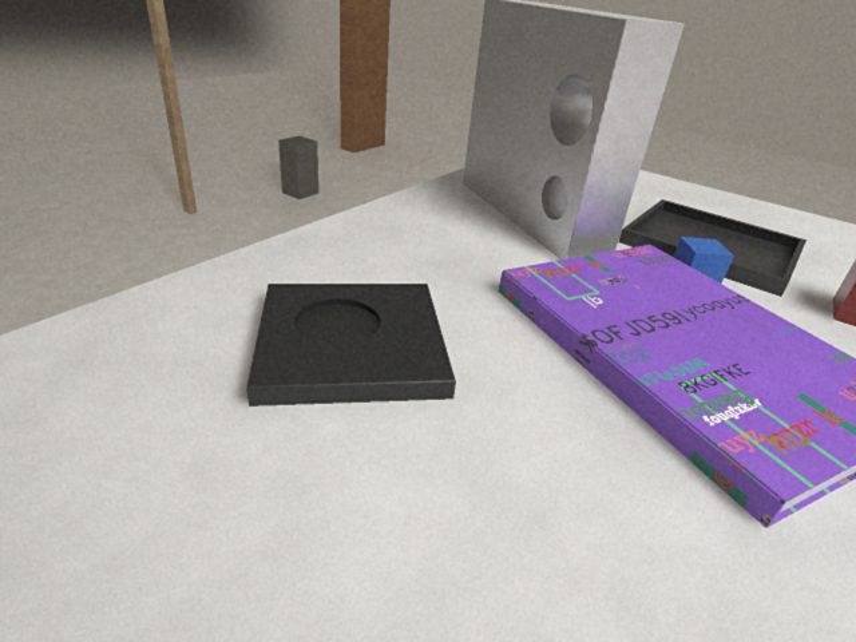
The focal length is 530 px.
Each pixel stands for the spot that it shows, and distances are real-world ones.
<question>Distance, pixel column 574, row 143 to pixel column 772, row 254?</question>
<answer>17.7 centimetres.</answer>
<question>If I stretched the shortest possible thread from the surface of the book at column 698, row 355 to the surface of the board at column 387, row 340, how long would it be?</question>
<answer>4.5 centimetres.</answer>
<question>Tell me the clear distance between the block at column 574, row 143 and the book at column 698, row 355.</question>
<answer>1.5 centimetres.</answer>
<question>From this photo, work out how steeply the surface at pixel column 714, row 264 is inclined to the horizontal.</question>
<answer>90°.</answer>
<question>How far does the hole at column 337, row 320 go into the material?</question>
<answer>0.3 centimetres.</answer>
